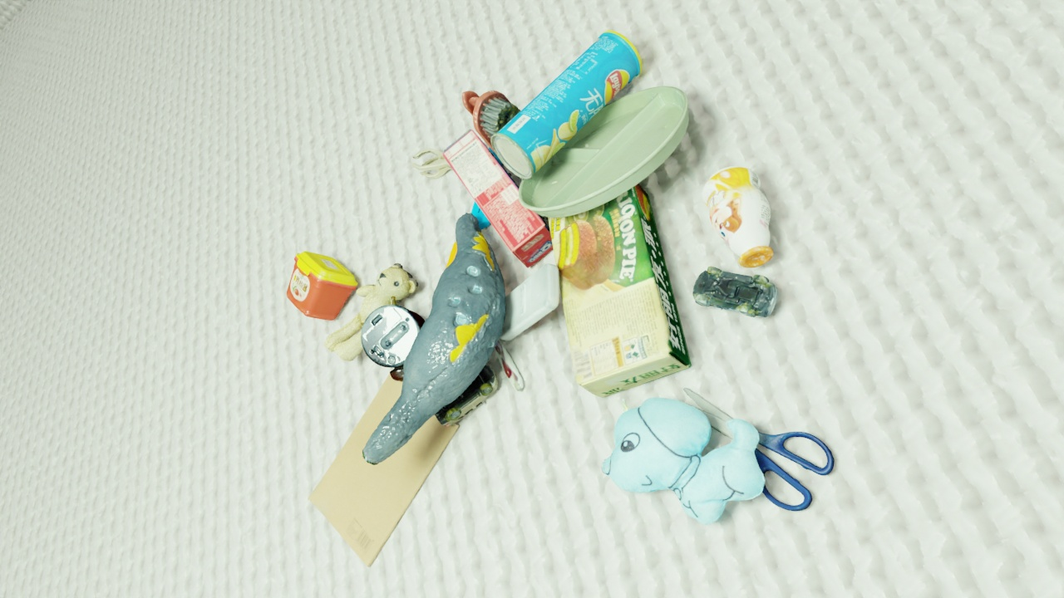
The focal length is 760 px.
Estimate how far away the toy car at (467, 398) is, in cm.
94.4
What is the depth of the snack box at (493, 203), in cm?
100.3
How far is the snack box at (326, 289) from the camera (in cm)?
114.8
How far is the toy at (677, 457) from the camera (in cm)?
76.0
